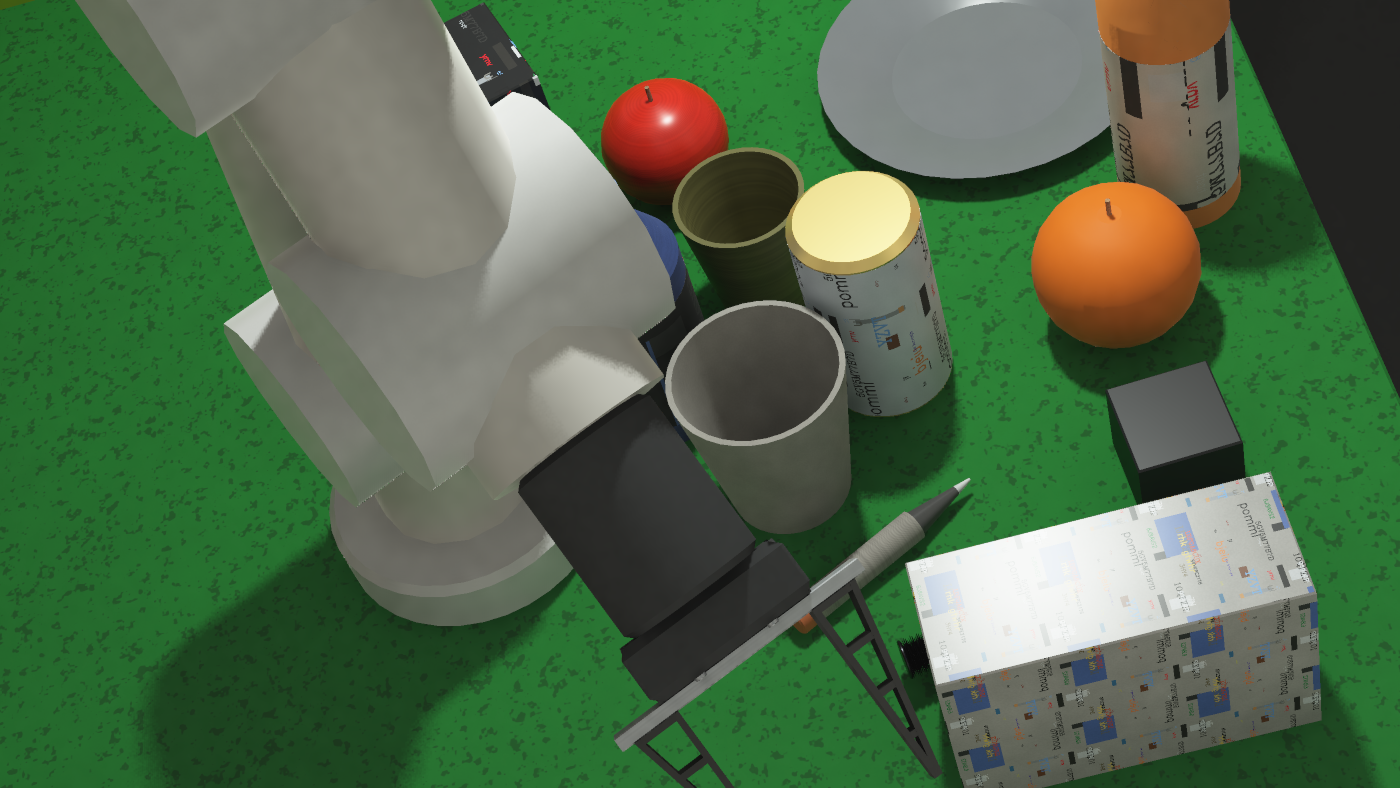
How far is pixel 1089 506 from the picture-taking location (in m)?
1.16

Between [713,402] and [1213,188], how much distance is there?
0.939 ft

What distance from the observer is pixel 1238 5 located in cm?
227.4

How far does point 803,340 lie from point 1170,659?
0.26 meters

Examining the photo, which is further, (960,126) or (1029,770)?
(960,126)

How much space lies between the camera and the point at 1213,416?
1.12m

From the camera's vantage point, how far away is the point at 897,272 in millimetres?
1135

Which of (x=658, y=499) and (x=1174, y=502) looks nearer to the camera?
(x=658, y=499)

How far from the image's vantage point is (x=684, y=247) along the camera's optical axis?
132.3 cm

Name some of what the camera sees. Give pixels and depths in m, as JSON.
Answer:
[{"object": "plate", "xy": [964, 82], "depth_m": 1.347}, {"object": "cup", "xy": [742, 213], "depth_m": 1.277}]

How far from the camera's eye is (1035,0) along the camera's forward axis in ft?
4.50

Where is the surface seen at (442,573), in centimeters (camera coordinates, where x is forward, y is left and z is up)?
(117.7, 12.8, -8.9)

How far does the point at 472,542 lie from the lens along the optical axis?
1.18m

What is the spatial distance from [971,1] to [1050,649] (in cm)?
51.7

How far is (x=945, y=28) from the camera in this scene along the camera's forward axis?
1377mm

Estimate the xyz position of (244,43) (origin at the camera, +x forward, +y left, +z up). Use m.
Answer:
(0.776, 0.149, 0.114)

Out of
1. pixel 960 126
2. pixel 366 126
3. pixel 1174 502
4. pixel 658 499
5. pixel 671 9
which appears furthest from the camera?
pixel 671 9

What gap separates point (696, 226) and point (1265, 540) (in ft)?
1.25
